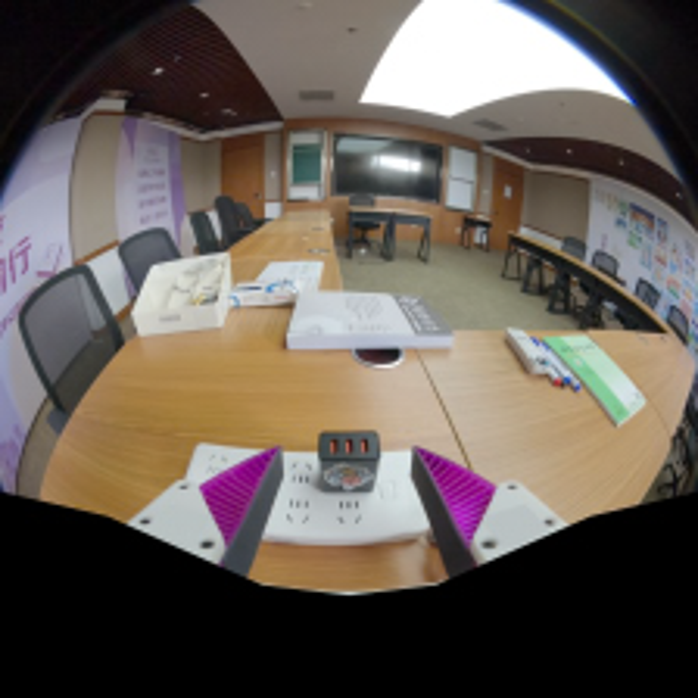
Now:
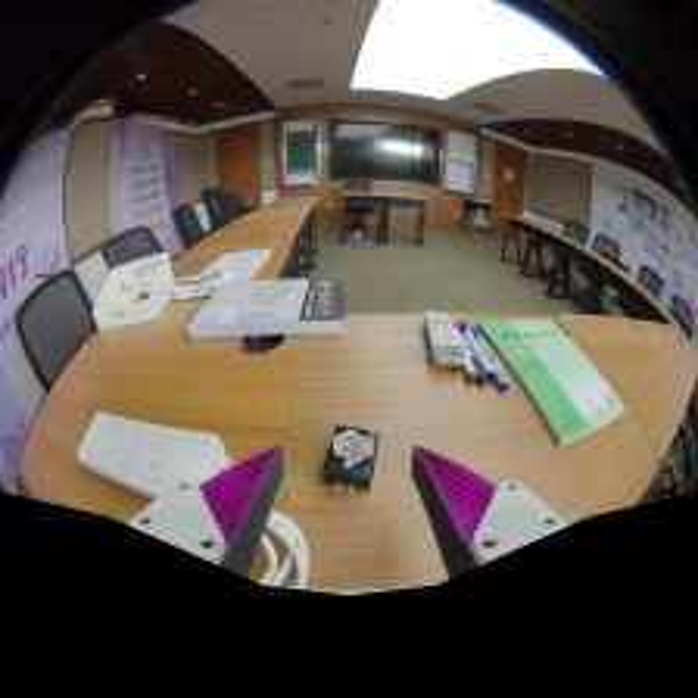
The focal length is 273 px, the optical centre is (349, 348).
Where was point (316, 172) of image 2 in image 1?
[319, 186]
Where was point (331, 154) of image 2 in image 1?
[335, 168]
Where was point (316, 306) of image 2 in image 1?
[421, 321]
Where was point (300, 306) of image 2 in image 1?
[406, 320]
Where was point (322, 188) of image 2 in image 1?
[325, 202]
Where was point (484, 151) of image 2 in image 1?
[484, 168]
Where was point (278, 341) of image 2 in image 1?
[396, 354]
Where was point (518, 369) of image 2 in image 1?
[580, 374]
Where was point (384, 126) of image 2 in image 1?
[387, 141]
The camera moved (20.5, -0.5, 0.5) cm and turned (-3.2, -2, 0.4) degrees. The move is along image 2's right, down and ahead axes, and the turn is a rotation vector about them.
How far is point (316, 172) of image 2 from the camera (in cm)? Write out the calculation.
Match in image 1: (319, 186)
Lens distortion: too large to triangulate
Estimated depth ~ 446.6 cm
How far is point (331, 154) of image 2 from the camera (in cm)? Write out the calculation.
Match in image 1: (335, 168)
Lens distortion: too large to triangulate
Estimated depth ~ 422.6 cm
